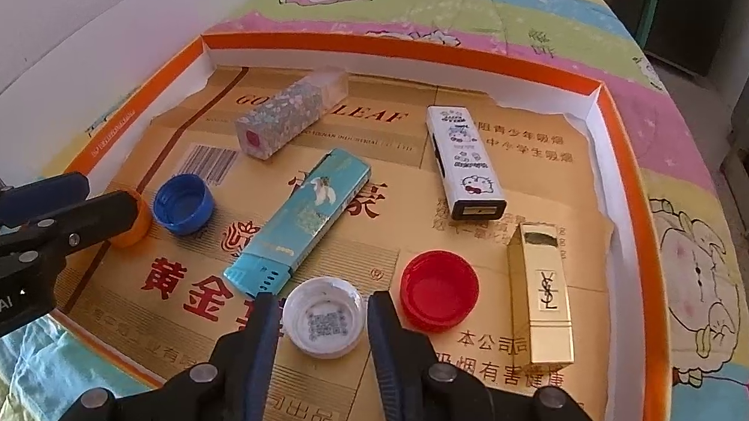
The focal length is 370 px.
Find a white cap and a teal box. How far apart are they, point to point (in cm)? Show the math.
White cap: pixel (324, 316), depth ≈ 13.8 cm
Teal box: pixel (300, 223), depth ≈ 15.6 cm
Difference in the image plane ≈ 3.7 cm
Depth difference = 15.6 − 13.8 = 1.8 cm
Straight-line distance = √(difference in the image plane² + depth difference²) = √(3.7² + 1.8²) = 4.1 cm
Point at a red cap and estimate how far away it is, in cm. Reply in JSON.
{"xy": [440, 291], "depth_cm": 13.7}
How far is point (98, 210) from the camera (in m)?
0.133
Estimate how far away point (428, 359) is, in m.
0.086
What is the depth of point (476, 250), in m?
0.152
